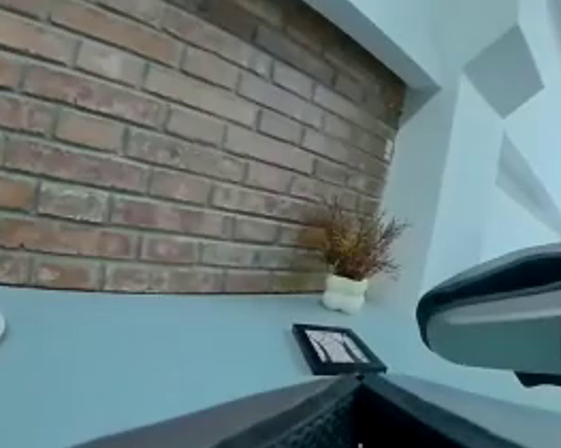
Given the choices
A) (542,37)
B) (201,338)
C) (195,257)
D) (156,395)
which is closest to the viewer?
(156,395)

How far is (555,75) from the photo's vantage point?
167.5 cm

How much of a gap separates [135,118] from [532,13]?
1.174 metres

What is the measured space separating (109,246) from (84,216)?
6.8 centimetres

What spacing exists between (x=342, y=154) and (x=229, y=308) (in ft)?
1.607

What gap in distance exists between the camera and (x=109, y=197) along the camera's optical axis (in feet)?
1.799

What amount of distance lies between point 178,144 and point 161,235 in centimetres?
17.3

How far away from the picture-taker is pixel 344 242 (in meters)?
0.676

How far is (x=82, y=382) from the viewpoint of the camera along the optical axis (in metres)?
0.305

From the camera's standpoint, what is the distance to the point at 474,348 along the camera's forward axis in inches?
4.59

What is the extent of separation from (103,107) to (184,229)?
0.860 ft

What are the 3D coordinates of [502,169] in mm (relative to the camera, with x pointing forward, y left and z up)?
(1589, -1291, 328)

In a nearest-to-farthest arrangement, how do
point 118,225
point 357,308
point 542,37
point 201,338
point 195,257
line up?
point 201,338 < point 118,225 < point 195,257 < point 357,308 < point 542,37

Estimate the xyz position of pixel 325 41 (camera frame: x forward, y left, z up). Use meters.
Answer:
(0.745, -0.098, 0.462)

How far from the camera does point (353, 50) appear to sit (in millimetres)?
800

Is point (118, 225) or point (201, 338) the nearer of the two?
point (201, 338)

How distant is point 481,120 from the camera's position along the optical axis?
2.959 feet

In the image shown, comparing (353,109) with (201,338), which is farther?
(353,109)

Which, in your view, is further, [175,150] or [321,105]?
[321,105]

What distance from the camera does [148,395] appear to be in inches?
12.48

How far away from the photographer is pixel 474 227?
97.0 cm

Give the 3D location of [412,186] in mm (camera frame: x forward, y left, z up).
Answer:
(893, -388, 112)

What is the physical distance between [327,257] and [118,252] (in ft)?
1.408
